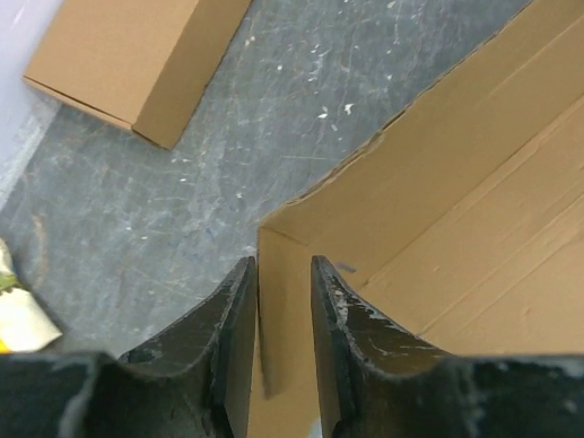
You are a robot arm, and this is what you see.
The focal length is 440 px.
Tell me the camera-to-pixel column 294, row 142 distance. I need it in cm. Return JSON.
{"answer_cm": 42.1}
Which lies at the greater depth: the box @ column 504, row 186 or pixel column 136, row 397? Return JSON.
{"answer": "box @ column 504, row 186"}
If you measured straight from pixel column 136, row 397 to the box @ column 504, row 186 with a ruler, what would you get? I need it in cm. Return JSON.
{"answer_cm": 35.9}
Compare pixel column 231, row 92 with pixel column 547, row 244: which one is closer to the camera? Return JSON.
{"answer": "pixel column 547, row 244"}
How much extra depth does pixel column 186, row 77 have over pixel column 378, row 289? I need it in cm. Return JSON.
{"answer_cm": 8.1}
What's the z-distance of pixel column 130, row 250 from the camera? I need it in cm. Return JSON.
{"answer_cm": 46.0}
